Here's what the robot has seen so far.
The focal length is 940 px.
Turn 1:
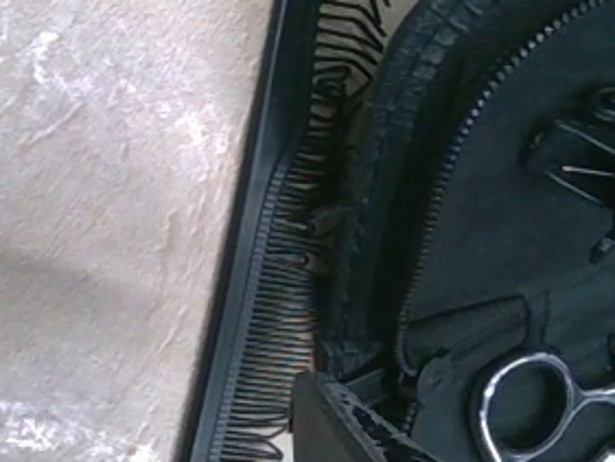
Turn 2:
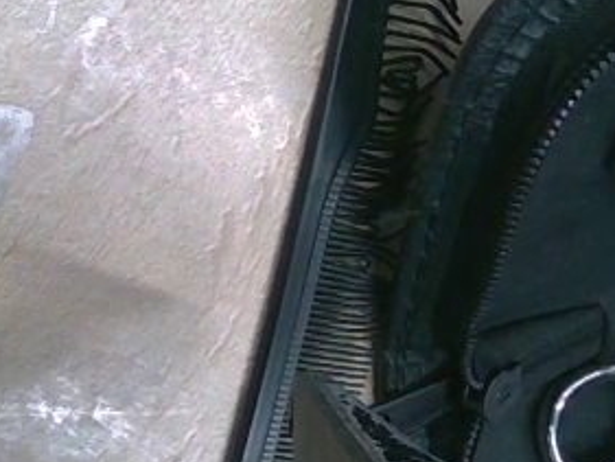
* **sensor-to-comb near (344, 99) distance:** 170 millimeters
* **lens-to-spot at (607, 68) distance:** 148 millimeters
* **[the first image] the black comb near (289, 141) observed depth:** 183 millimeters
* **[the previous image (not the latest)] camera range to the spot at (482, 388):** 214 millimeters
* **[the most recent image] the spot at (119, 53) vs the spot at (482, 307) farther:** the spot at (482, 307)
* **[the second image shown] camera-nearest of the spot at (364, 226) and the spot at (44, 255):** the spot at (44, 255)
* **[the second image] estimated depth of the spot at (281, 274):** 175 millimeters
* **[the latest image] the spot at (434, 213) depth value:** 162 millimeters
